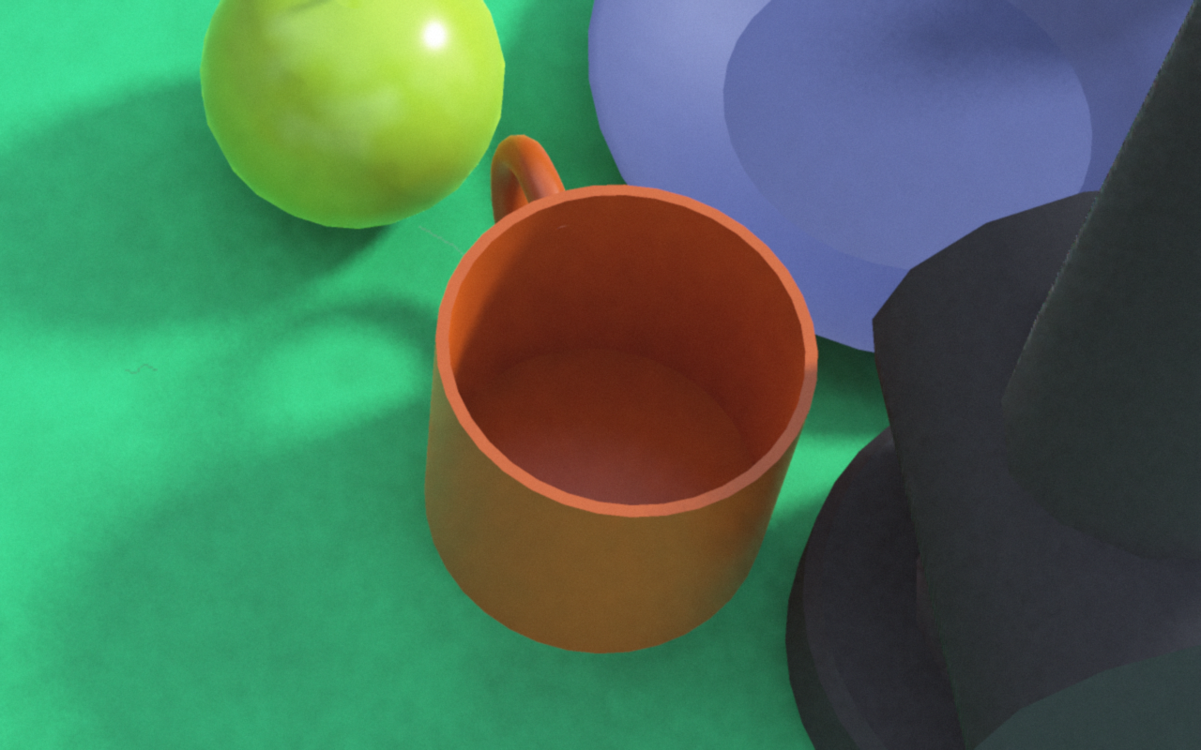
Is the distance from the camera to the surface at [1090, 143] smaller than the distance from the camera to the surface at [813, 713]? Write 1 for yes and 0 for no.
0
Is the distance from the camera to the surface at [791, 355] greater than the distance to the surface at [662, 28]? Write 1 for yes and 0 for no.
0
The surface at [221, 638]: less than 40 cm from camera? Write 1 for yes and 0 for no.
0
